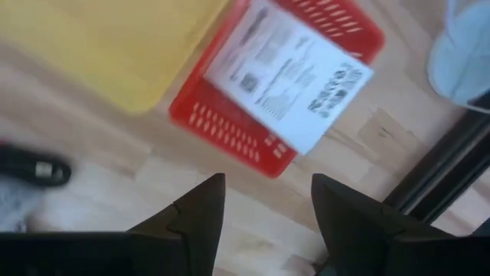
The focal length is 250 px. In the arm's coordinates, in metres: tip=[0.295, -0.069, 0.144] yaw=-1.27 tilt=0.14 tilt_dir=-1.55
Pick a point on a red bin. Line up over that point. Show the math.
Red bin: at (229, 126)
Spot straight below the gripper: (239, 107)
Offset right in the picture ≈ -0.010 m
Offset up in the picture ≈ -0.017 m
Picture right, in the arm's axes = (cos(yaw), sin(yaw)) = (cos(-1.27), sin(-1.27)) = (0.296, -0.955)
Picture up, in the arm's axes = (-sin(yaw), cos(yaw)) = (0.955, 0.296)
Move = offset right × picture right + offset up × picture up = -0.010 × (0.296, -0.955) + (-0.017) × (0.955, 0.296) = (-0.019, 0.005) m
Goal = tip + move = (0.295, -0.069) + (-0.019, 0.005) = (0.276, -0.064) m
Distance to move = √((-0.019)² + 0.005²) = 0.01965 m
Lined up before the move (within 0.02 m)? 0.01965 < 0.02, so yes
